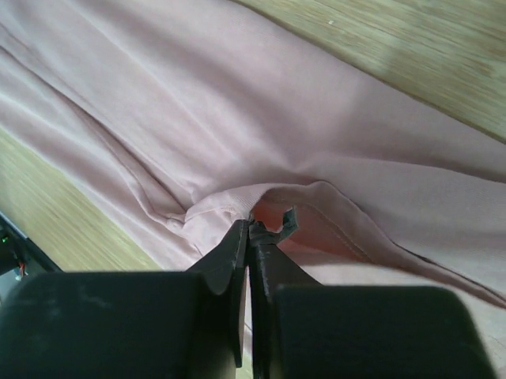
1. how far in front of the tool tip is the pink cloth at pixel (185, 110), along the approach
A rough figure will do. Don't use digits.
Eighty-four millimetres
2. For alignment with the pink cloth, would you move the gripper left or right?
Left
